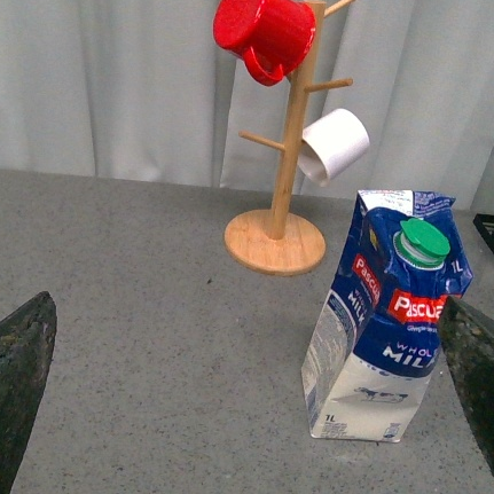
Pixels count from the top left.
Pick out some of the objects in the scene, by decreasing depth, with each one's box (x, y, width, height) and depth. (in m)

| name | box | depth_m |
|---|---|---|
| white mug | [298, 109, 71, 78] | 0.511 |
| blue and white milk carton | [301, 190, 171, 252] | 0.300 |

